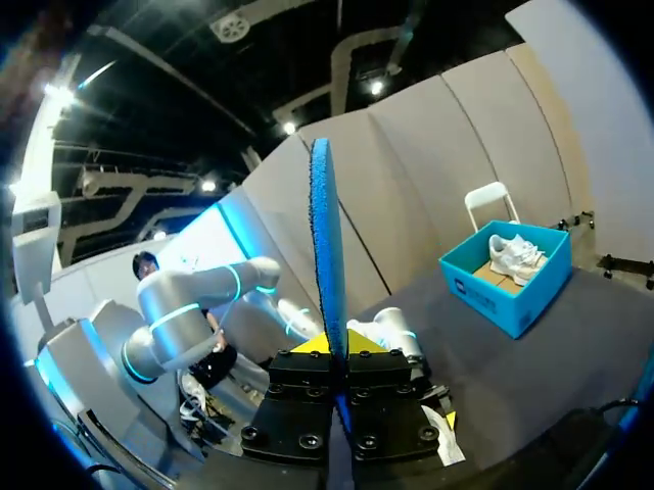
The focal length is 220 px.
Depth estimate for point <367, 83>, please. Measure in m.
Looking through the camera, point <367, 83> is about 3.75 m away.
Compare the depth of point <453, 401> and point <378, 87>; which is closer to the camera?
Of point <453, 401> and point <378, 87>, the lower depth value goes to point <453, 401>.
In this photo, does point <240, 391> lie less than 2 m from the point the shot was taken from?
yes
